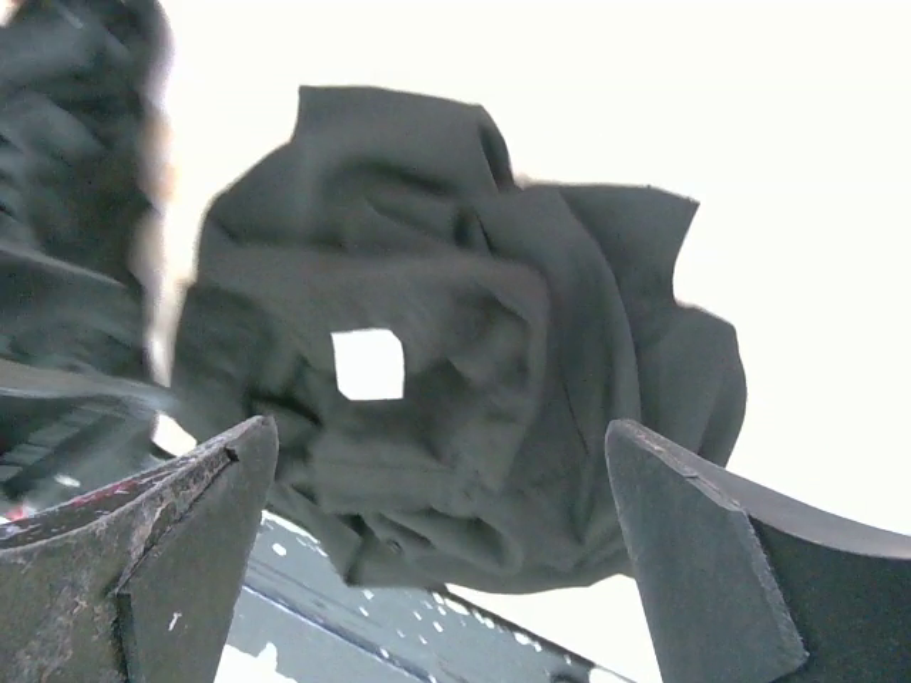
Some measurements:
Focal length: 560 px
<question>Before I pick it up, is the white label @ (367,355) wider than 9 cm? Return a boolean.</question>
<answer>False</answer>
